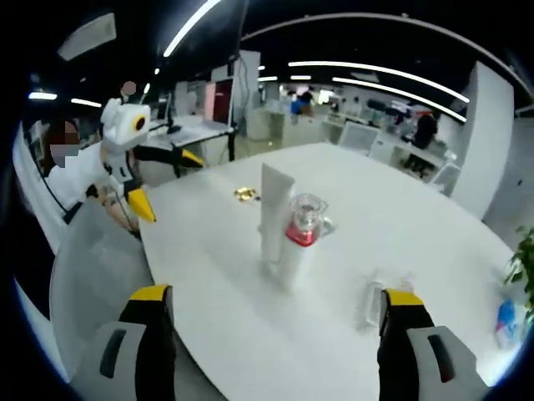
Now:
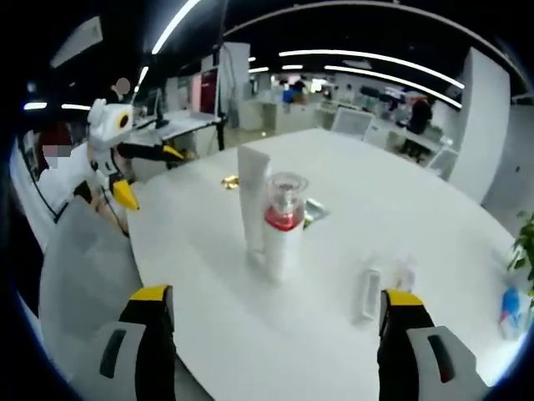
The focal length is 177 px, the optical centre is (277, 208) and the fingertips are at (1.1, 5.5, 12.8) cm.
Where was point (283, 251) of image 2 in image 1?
[299, 264]
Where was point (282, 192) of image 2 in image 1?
[304, 212]
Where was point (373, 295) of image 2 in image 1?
[376, 303]
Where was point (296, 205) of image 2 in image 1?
[315, 224]
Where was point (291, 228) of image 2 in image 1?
[310, 244]
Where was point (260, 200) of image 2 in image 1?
[281, 217]
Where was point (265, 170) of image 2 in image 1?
[289, 191]
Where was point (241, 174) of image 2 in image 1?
[264, 192]
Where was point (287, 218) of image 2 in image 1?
[306, 235]
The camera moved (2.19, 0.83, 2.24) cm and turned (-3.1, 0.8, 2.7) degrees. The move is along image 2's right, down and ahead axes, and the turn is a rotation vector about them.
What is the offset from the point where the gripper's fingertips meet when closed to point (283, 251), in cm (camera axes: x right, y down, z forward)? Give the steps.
Same point in image 1: (299, 264)
Lens distortion: too large to triangulate
Depth ≈ 20.5 cm
Right of the camera = (x − centre x) × depth / focal length = (283 − 277) × 20.5 / 177 = 0.7 cm
Down from the camera = (y − centre y) × depth / focal length = (251 − 208) × 20.5 / 177 = 5.0 cm
Offset = (right, down, depth) − fingertips = (0.7, 5.0, 20.5) − (1.1, 5.5, 12.8) = (-0.4, -0.5, 7.7) cm
Between the fingers? no
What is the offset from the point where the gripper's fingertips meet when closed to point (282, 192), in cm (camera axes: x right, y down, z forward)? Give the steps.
Same point in image 1: (304, 212)
Lens distortion: small
With the camera's turn undone = (304, 212) rotated by (3.1, -0.8, -2.7) degrees = (301, 201)
Disparity in x = 301 − 282 = 19 px
Pixels from centre = 301 − 277 = 24 px
Depth = (focal length × move right − pixels from centre × move ahead) / disparity = (177 × 2.19 − 24 × 2.24) / 19 = (387.63 − 53.76) / 19 = 333.87 / 19 = 17.6 cm
Right of the camera = (x − centre x) × depth / focal length = (282 − 277) × 17.6 / 177 = 0.5 cm
Down from the camera = (y − centre y) × depth / focal length = (192 − 208) × 17.6 / 177 = -1.6 cm
Offset = (right, down, depth) − fingertips = (0.5, -1.6, 17.6) − (1.1, 5.5, 12.8) = (-0.6, -7.1, 4.8) cm
Between the fingers? no
